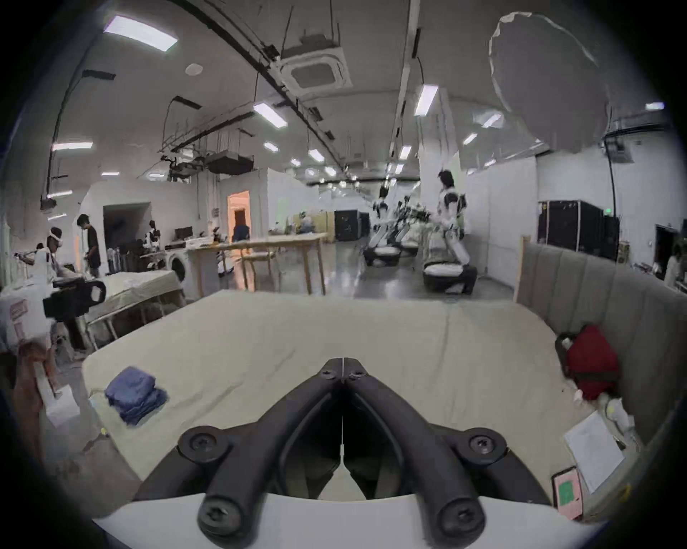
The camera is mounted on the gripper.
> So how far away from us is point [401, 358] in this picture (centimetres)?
60.1 centimetres
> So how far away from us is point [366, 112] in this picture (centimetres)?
567.3 centimetres
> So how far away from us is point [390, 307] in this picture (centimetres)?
101.0 centimetres
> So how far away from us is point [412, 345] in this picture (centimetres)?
66.6 centimetres
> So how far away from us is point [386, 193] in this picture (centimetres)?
368.6 centimetres
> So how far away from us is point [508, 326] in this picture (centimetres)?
67.1 centimetres
